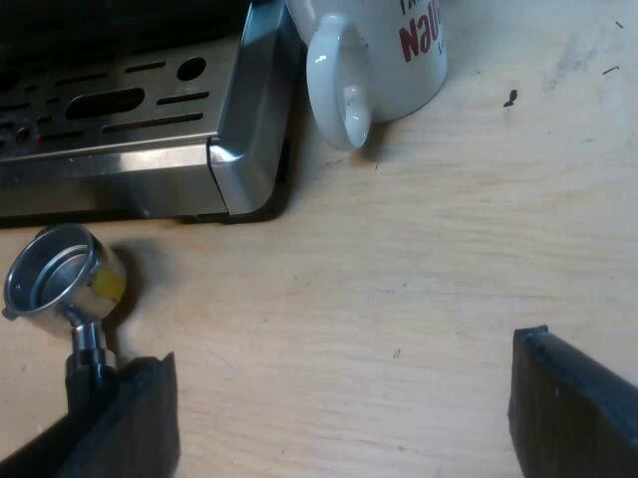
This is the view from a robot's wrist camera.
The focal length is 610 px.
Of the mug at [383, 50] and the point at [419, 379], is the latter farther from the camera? Nope
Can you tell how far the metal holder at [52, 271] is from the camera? 0.36 meters
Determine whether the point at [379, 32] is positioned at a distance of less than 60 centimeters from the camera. Yep
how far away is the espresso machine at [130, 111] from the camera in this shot 0.36 meters
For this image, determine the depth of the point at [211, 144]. 0.32 meters
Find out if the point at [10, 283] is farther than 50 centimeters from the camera Nope
